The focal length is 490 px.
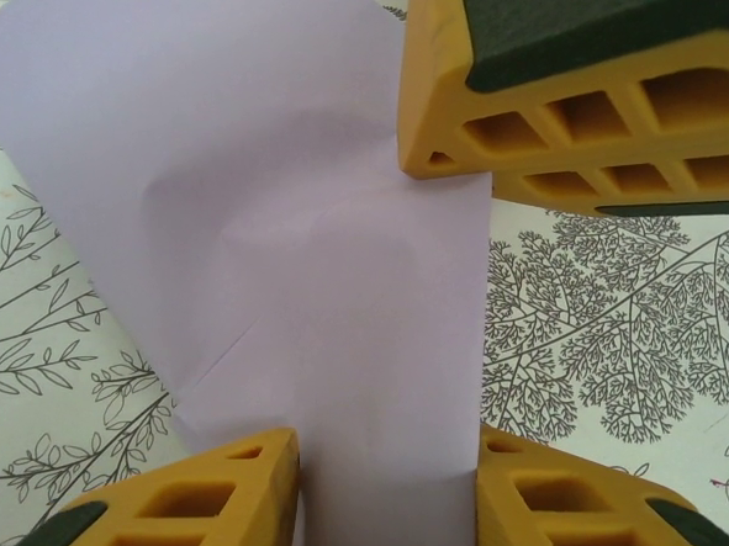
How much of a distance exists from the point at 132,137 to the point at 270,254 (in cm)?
5.1

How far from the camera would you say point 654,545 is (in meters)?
0.05

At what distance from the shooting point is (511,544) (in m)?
0.06

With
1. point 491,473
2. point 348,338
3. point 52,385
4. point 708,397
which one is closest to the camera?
point 491,473

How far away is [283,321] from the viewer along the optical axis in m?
0.11

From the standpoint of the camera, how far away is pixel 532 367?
0.430 feet

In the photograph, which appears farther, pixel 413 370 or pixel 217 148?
pixel 217 148

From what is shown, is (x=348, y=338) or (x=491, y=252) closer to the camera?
(x=348, y=338)

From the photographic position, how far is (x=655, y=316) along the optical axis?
14.3 centimetres

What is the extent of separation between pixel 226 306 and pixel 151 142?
47 millimetres

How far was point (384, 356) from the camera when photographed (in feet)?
0.28

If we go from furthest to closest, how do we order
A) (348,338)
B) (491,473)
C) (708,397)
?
(708,397) → (348,338) → (491,473)

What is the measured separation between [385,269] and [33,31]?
13.1cm

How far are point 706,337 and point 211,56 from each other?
0.527 ft

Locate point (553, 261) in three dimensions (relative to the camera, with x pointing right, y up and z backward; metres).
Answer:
(0.057, 0.003, -0.147)

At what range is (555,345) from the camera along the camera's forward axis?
0.442 ft

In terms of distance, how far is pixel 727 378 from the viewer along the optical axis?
0.14m

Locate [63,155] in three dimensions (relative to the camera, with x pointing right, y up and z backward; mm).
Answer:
(-82, 32, -130)

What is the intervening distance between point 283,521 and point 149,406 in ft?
0.17

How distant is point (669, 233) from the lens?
15.8cm

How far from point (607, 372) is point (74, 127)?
160 millimetres

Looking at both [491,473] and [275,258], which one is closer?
[491,473]

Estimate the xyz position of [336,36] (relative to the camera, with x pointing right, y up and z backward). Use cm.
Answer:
(-0.7, 5.9, -11.9)
